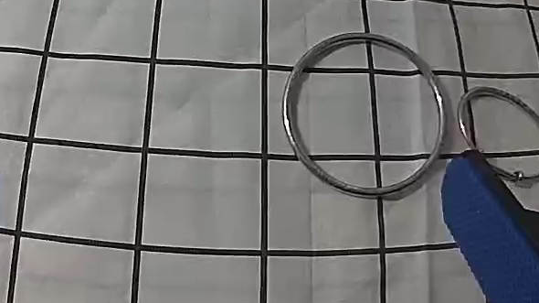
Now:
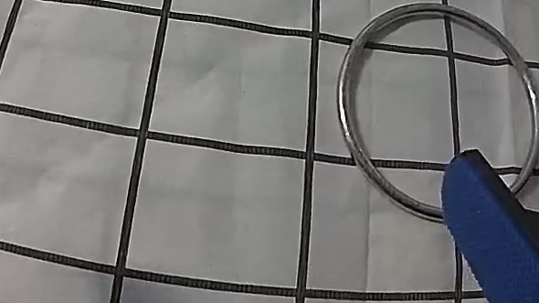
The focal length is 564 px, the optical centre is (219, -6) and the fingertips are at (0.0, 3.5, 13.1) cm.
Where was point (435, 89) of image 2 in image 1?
[359, 99]
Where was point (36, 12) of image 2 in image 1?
[58, 68]
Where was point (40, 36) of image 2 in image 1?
[63, 85]
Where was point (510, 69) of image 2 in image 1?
[420, 78]
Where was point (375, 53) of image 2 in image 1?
[311, 75]
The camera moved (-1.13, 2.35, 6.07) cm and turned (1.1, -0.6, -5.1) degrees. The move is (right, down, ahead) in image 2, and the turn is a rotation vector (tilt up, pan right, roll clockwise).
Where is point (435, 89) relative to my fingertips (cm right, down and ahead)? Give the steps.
Match in image 1: (359, 99)
Lens distortion: too large to triangulate
Estimated depth ≈ 16.4 cm
Right of the camera ≈ 6.7 cm
Down from the camera ≈ 2.9 cm
Offset = (right, down, depth) − fingertips = (6.7, 2.9, 16.4) − (0.0, 3.5, 13.1) = (6.7, -0.6, 3.3) cm
Between the fingers? no
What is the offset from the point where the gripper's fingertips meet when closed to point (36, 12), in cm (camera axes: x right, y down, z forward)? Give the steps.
Match in image 1: (58, 68)
Lens distortion: small
Corrected for the turn = (58, 68) rotated by (-1.1, 0.6, 5.1) degrees = (58, 64)
Disparity in y = 64 − 12 = 52 px
Pixels from centre = 64 − (-6) = 70 px
Depth = (focal length × move down − pixels from centre × move ahead) / disparity = (564 × 2.35 − 70 × 6.07) / 52 = (1325.4 − 424.9) / 52 = 900.5 / 52 = 17.3 cm
Right of the camera ≈ -5.9 cm
Down from the camera ≈ 0.6 cm
Offset = (right, down, depth) − fingertips = (-5.9, 0.6, 17.3) − (0.0, 3.5, 13.1) = (-5.9, -2.9, 4.2) cm
Between the fingers? no
